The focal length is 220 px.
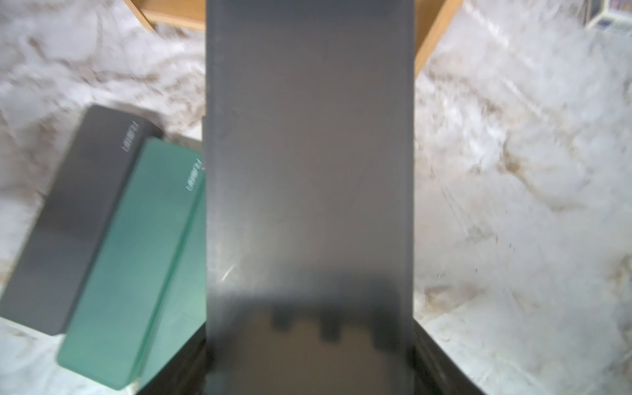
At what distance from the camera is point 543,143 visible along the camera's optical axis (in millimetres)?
227

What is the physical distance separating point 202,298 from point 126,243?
0.085 meters

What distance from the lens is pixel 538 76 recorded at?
240mm

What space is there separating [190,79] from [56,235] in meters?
0.192

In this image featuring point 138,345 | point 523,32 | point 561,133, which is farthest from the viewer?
point 523,32

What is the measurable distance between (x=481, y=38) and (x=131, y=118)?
38.6 cm

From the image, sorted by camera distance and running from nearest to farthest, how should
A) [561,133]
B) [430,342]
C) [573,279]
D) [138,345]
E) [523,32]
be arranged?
[430,342] < [138,345] < [573,279] < [561,133] < [523,32]

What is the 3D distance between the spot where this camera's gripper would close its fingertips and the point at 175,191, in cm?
17.6

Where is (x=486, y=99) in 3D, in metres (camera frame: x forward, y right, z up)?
(0.238, 0.188, 0.097)

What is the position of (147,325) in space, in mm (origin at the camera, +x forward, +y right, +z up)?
(186, -138, -101)

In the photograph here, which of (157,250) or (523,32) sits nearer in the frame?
(157,250)

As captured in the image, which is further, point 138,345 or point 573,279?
point 573,279

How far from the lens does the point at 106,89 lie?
0.258 metres

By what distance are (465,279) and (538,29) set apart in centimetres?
27.6

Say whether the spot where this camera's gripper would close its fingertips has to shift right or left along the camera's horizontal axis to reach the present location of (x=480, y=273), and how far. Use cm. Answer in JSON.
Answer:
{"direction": "right", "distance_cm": 15.9}

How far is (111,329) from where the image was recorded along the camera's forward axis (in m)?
0.186

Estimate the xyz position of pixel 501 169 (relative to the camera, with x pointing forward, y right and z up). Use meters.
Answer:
(0.224, 0.192, 0.025)

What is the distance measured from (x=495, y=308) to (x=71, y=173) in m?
0.415

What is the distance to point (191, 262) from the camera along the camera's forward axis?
0.193 meters

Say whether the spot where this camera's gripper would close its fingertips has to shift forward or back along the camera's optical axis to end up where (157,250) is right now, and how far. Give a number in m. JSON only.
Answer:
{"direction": "forward", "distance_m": 0.101}

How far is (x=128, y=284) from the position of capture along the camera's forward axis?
192mm

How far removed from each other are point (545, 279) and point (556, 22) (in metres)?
0.267

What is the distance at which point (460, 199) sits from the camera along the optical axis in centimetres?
22.0

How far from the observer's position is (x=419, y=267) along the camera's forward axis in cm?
21.1

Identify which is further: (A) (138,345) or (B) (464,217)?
(B) (464,217)

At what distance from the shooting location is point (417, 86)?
0.244 metres

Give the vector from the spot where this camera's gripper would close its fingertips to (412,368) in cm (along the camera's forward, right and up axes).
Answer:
(-2.5, 3.1, 0.0)
